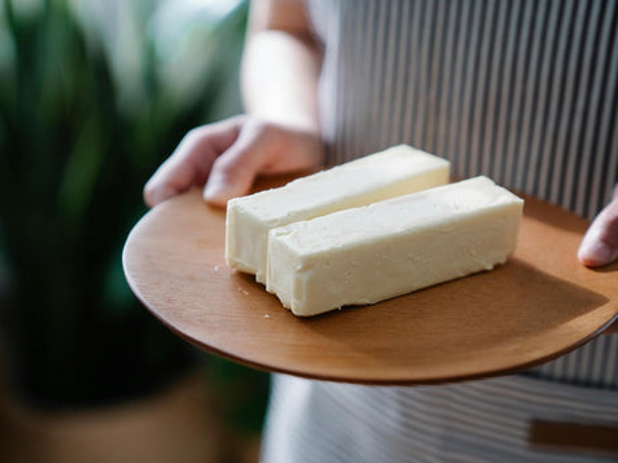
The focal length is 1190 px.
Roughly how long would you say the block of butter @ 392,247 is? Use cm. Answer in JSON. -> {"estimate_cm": 11.5}
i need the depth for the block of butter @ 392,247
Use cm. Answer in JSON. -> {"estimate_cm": 51.5}
